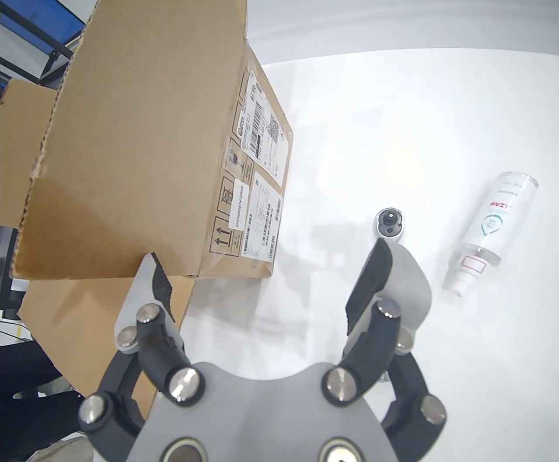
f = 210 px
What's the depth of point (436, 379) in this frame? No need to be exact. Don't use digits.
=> twenty-two centimetres
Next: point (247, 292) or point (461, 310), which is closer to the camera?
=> point (461, 310)
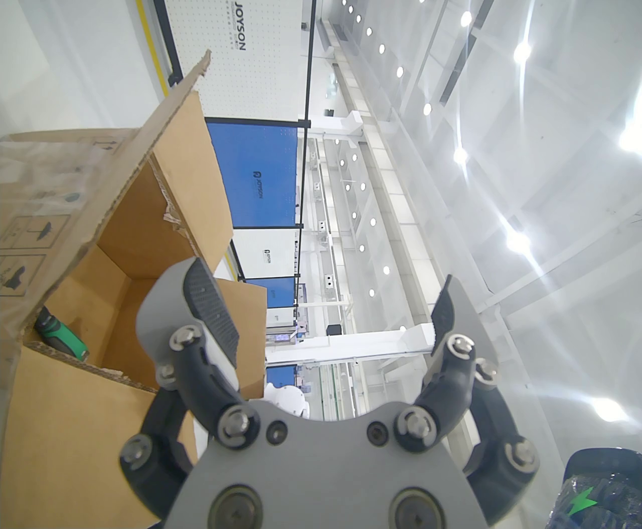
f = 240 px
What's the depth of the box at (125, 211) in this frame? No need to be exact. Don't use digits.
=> thirty-three centimetres
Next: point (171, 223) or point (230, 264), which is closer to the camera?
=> point (171, 223)
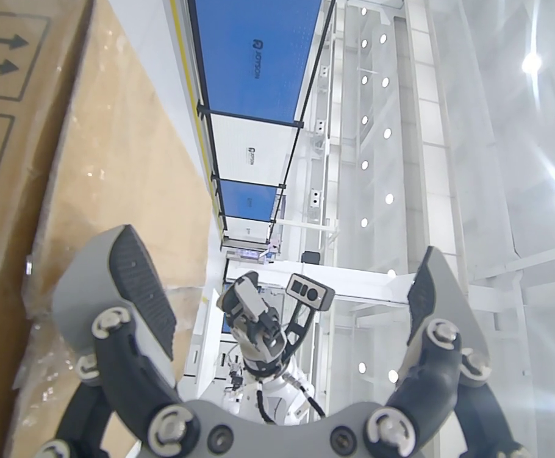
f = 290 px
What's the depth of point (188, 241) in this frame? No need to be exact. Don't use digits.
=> twenty-five centimetres
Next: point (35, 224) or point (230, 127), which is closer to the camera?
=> point (35, 224)
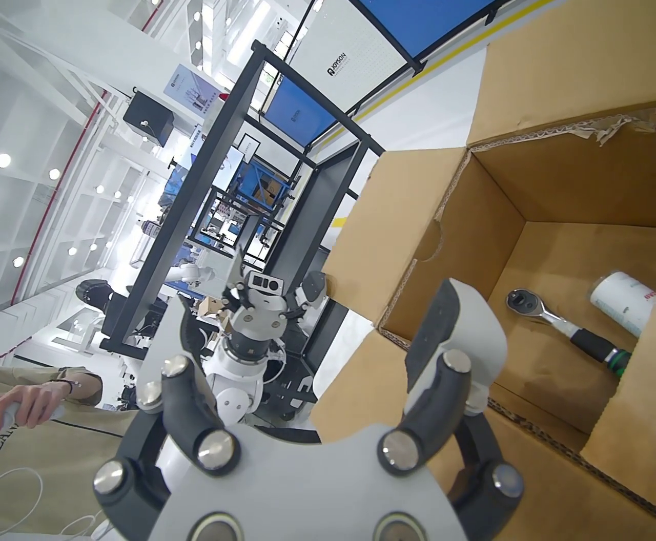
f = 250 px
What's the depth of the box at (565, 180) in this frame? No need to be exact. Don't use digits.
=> twenty-three centimetres
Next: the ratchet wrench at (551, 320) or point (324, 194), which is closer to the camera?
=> the ratchet wrench at (551, 320)
